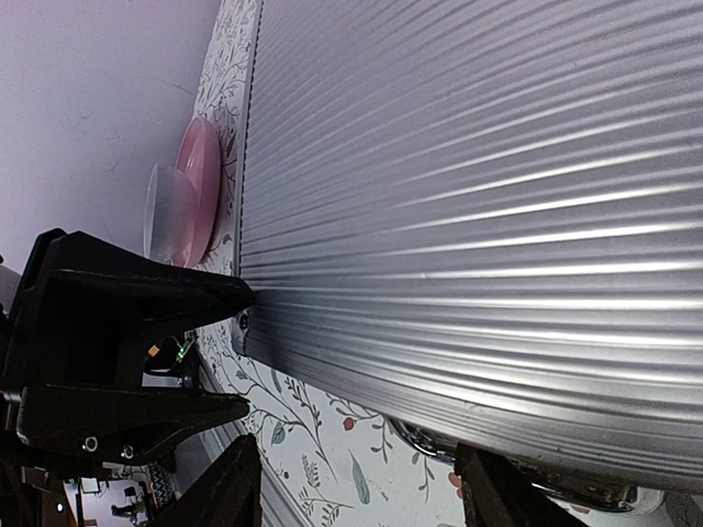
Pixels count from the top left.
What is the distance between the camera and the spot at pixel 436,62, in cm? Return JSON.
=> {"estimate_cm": 7}
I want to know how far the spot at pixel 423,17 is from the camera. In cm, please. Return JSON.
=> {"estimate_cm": 7}
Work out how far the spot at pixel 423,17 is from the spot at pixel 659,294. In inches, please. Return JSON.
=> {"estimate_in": 3}
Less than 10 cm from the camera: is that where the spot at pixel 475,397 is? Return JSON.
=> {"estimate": true}
